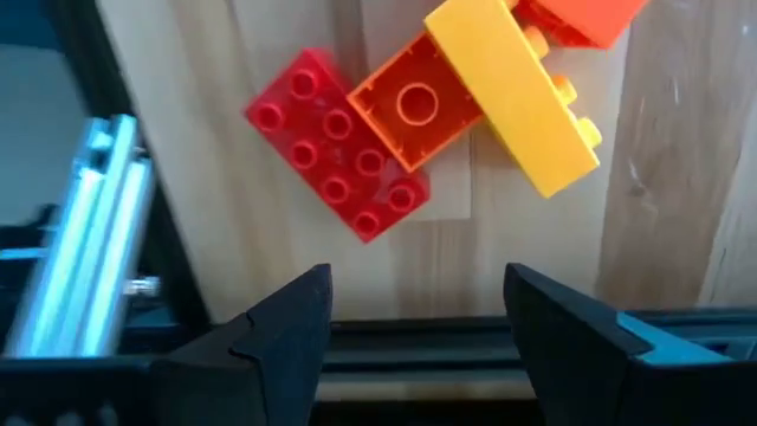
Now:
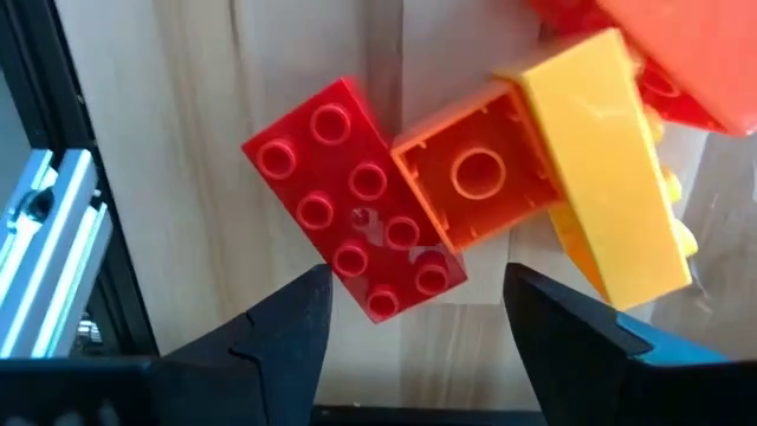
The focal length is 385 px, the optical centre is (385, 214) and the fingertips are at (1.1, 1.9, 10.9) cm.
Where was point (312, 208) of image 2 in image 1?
[300, 152]
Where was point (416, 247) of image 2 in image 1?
[383, 172]
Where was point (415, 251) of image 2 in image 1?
[383, 175]
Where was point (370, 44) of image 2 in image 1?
[337, 11]
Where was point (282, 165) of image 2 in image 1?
[273, 120]
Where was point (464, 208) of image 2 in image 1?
[413, 134]
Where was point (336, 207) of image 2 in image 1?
[317, 149]
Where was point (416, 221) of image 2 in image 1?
[379, 151]
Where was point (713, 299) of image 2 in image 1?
[656, 197]
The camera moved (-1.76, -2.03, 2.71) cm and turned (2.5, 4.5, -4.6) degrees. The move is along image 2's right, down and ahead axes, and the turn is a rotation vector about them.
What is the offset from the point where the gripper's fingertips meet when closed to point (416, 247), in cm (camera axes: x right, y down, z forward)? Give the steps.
Match in image 1: (383, 172)
Lens distortion: small
With the camera's turn undone = (383, 172) rotated by (-2.5, -4.5, 4.6) degrees = (355, 188)
Disparity in x = 355 − 416 = -61 px
Pixels from centre = 355 − 385 = -30 px
Depth = (focal length × move right − pixels from centre × move ahead) ÷ disparity = (385 × (-1.76) − (-30) × 2.71) ÷ (-61) = (-677.6 − (-81.3)) ÷ (-61) = -596.3 ÷ (-61) = 9.8 cm
Right of the camera = (x − centre x) × depth ÷ focal length = (416 − 385) × 9.8 ÷ 385 = 0.8 cm
Down from the camera = (y − centre y) × depth ÷ focal length = (247 − 214) × 9.8 ÷ 385 = 0.8 cm
Offset = (right, down, depth) − fingertips = (0.8, 0.8, 9.8) − (1.1, 1.9, 10.9) = (-0.3, -1.1, -1.1) cm
Between the fingers? maybe
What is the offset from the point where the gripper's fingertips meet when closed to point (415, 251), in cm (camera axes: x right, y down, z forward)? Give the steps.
Match in image 1: (383, 175)
Lens distortion: small
With the camera's turn undone = (383, 175) rotated by (-2.5, -4.5, 4.6) degrees = (355, 191)
Disparity in x = 355 − 415 = -60 px
Pixels from centre = 355 − 385 = -30 px
Depth = (focal length × move right − pixels from centre × move ahead) ÷ disparity = (385 × (-1.76) − (-30) × 2.71) ÷ (-60) = (-677.6 − (-81.3)) ÷ (-60) = -596.3 ÷ (-60) = 9.9 cm
Right of the camera = (x − centre x) × depth ÷ focal length = (415 − 385) × 9.9 ÷ 385 = 0.8 cm
Down from the camera = (y − centre y) × depth ÷ focal length = (251 − 214) × 9.9 ÷ 385 = 1.0 cm
Offset = (right, down, depth) − fingertips = (0.8, 1.0, 9.9) − (1.1, 1.9, 10.9) = (-0.3, -0.9, -1.0) cm
Between the fingers? maybe
